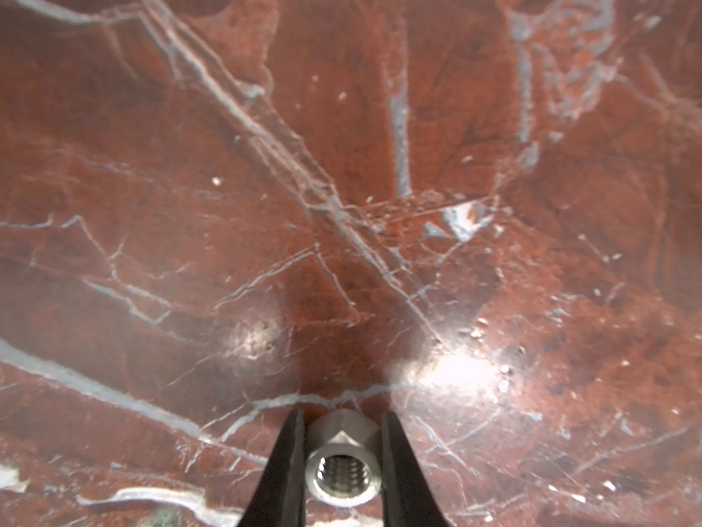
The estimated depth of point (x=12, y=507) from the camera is 11.0 cm.
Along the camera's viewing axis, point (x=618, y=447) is 10.2 cm out.
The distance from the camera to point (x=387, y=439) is 8.1 cm.
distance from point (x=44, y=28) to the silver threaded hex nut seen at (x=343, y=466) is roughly 13.2 cm
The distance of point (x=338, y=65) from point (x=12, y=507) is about 18.3 cm.
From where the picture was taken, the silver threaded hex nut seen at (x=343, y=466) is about 9.5 cm away.
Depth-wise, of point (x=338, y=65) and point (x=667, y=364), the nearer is point (x=338, y=65).
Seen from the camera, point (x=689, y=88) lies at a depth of 7.0 cm.
